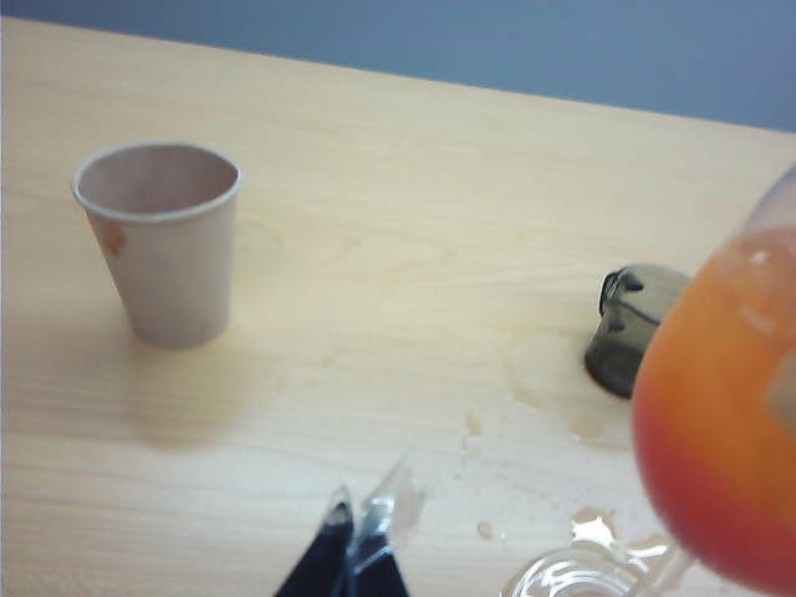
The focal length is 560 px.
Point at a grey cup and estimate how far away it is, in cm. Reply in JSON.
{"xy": [158, 199], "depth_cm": 30.9}
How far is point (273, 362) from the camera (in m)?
0.315
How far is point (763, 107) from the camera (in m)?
0.718
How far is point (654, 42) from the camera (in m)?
0.673
